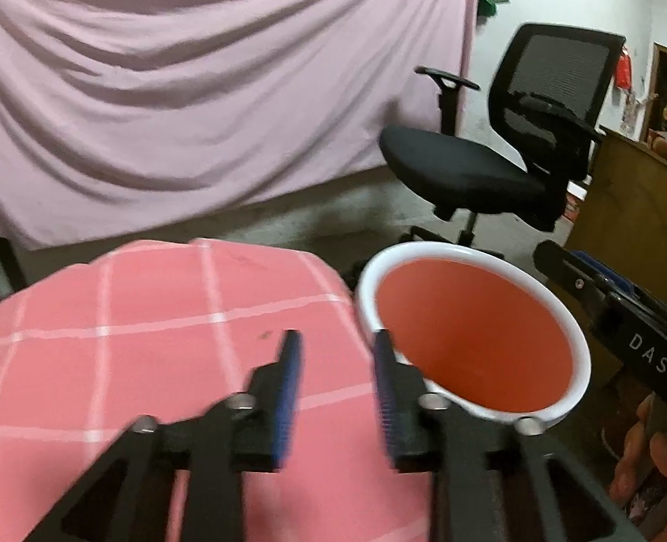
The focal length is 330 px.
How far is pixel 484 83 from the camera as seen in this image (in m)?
1.12

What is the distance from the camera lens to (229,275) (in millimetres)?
293

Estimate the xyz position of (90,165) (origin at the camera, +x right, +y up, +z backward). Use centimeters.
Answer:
(-68.7, 29.0, -68.9)

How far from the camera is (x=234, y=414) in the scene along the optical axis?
0.07m

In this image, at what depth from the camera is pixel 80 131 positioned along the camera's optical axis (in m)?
0.63

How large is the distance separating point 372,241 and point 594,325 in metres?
1.25

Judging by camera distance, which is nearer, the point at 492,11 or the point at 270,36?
the point at 270,36

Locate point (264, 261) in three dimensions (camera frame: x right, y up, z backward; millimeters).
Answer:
(-69, 9, -319)

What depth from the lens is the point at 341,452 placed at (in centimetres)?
17.5

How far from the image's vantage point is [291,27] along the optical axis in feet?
2.45

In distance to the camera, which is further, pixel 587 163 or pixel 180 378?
pixel 587 163

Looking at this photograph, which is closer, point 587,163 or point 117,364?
point 117,364

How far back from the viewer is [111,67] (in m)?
0.59

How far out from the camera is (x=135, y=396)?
0.18 m

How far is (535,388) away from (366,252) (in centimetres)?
98.1

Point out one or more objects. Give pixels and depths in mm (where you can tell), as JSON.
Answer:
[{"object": "pink checked table", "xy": [132, 323], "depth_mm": 232}, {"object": "wooden cabinet", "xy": [648, 223]}, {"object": "black office chair", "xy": [473, 170], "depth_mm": 623}, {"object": "pink sheet", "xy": [183, 86], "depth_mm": 725}]

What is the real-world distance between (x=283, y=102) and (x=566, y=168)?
0.79 metres

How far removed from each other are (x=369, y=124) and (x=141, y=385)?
1031 mm
